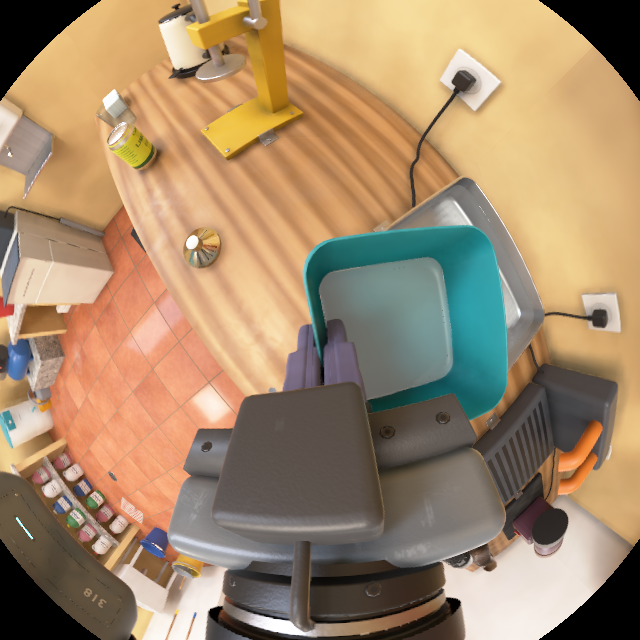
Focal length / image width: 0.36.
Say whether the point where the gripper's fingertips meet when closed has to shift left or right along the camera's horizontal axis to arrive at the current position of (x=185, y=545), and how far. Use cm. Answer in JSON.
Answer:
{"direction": "left", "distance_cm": 4.0}

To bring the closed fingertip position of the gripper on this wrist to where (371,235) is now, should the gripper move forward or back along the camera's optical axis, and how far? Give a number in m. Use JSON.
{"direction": "back", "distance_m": 0.038}

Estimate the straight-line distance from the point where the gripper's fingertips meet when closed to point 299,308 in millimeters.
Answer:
212

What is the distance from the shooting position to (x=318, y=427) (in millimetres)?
44

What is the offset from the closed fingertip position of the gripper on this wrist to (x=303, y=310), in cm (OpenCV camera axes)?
(-2.9, -2.8, 20.8)

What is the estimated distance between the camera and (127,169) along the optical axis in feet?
1.088

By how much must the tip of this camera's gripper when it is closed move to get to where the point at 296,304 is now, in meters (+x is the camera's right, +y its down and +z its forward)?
(-0.040, -0.037, 0.207)

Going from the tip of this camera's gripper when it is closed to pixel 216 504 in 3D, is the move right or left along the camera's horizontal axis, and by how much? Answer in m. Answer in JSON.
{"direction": "left", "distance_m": 0.022}

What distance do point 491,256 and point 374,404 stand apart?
14.5 centimetres

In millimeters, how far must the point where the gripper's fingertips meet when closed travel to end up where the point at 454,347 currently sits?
123

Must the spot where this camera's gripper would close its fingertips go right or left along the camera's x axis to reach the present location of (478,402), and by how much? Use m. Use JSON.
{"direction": "right", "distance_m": 0.116}

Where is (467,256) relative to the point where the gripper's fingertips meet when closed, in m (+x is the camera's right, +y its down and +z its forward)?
(0.109, -0.061, -0.010)

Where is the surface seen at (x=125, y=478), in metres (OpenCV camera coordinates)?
(-1.763, 1.436, 1.231)

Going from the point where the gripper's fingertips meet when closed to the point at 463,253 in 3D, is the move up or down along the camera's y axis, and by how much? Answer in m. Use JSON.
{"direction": "up", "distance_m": 0.064}

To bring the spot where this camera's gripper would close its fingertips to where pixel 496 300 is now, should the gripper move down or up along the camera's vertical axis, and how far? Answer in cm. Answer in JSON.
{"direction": "up", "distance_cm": 2.6}

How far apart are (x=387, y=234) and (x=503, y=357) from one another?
120 millimetres

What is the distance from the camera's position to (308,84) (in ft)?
1.112

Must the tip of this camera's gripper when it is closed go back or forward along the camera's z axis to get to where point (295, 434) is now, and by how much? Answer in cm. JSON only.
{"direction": "back", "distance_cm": 11.4}

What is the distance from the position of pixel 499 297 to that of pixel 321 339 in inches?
4.91

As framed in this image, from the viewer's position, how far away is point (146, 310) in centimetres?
118.3
